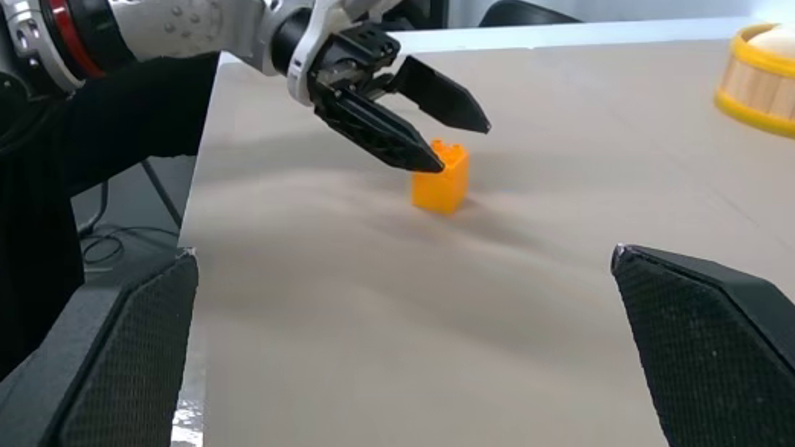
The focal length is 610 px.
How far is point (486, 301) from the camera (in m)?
0.331
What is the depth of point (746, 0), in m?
0.816
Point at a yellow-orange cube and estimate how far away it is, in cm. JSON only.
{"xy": [437, 192], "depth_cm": 40.6}
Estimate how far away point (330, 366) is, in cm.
29.1
